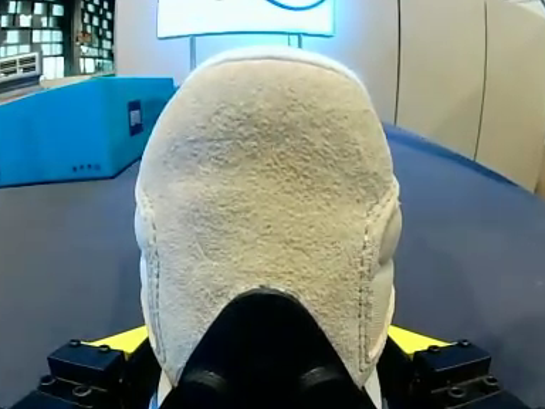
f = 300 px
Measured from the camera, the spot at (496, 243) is 0.22 meters away.
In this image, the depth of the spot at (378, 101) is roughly 2.05 meters.
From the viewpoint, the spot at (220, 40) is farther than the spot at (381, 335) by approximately 2.03 meters.
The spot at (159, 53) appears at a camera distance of 2.20 meters.
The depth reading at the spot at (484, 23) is 1.66 meters.
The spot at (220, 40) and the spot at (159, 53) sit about 0.55 meters from each other.
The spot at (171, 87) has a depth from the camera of 0.63 meters.
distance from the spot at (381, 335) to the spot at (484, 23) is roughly 2.79 meters
